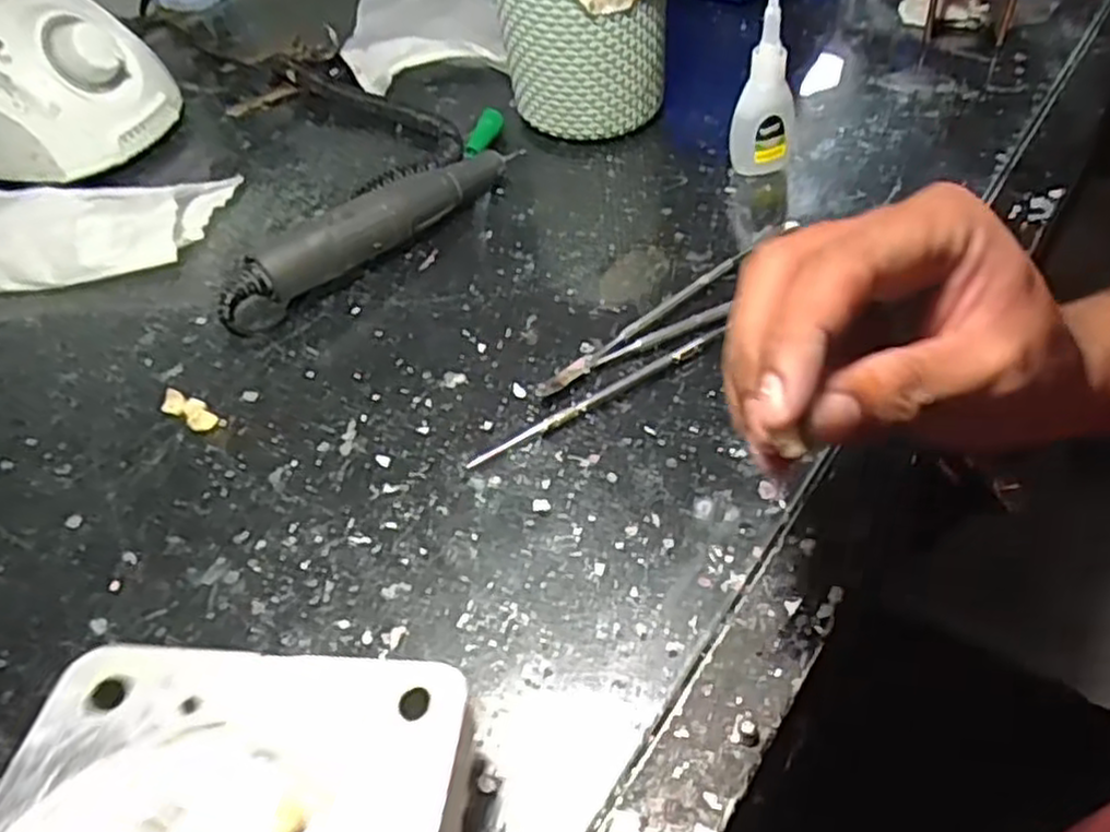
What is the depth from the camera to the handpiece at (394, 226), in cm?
41.5
